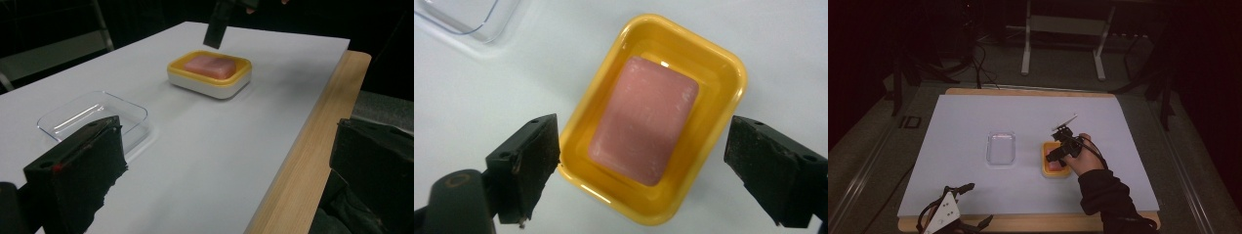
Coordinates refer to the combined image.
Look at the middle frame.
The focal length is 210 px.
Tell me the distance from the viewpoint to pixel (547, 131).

8.5 cm.

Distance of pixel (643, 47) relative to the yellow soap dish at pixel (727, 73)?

6.4 cm.

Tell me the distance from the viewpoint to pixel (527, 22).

18.8 cm.

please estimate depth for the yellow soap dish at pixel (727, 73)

14.8 cm.

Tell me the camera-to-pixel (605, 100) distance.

15.9 cm.

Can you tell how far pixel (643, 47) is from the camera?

16.5 cm.

